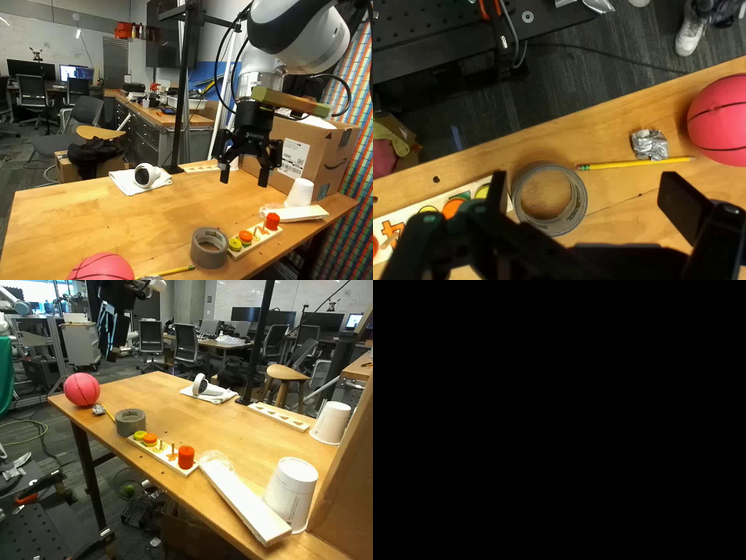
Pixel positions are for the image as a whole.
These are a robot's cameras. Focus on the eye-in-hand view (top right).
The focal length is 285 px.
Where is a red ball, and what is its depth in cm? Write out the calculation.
Position in the image: (737, 120)
Endpoints: (731, 75), (731, 165)
Span in the image = 165 - 75 = 90 px
Physical span ≈ 11.3 cm
Depth = focal length * physical span / span in the image = 285 * 11.3 / 90 = 35.8 cm
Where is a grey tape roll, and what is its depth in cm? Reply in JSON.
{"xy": [569, 217], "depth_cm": 37.0}
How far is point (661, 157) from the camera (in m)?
0.385
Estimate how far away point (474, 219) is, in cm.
11.0
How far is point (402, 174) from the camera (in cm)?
36.7
